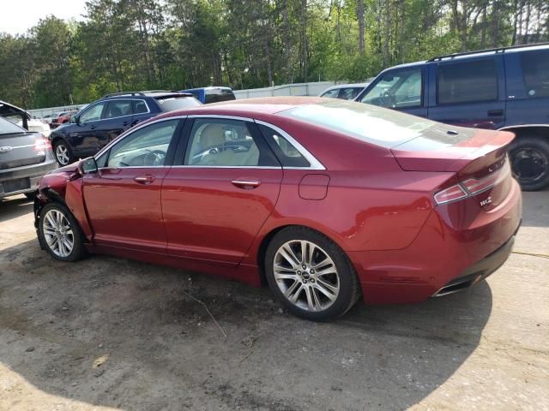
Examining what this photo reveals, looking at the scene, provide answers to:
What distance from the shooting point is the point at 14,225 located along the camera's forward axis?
6691mm

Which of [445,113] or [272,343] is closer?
[272,343]

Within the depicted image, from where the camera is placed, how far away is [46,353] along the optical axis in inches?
131

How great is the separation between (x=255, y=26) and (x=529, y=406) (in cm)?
4346

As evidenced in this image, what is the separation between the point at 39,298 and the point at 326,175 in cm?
299

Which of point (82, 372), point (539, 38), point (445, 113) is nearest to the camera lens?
point (82, 372)

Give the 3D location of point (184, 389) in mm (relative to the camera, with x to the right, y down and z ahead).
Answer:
(-546, 1121, 2779)

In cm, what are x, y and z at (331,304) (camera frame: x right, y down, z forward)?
(41, 71, 325)

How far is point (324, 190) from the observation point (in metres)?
3.06

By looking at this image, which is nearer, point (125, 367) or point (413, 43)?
point (125, 367)

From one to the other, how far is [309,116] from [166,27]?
5054 cm

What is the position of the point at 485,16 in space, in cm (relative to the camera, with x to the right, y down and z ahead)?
(1728, -1552, 3744)

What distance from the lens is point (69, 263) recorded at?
5016mm

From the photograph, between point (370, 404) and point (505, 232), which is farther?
point (505, 232)

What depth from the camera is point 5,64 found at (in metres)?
58.8

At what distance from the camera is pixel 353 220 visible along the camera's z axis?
295 cm

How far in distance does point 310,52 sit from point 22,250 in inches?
1878

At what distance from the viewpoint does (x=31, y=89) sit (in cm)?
6328

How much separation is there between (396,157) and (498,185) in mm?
766

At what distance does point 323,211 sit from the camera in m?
3.04

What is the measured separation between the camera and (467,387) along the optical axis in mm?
2562

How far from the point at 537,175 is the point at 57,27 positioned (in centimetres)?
6474

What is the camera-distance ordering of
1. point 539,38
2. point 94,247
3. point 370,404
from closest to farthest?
point 370,404
point 94,247
point 539,38
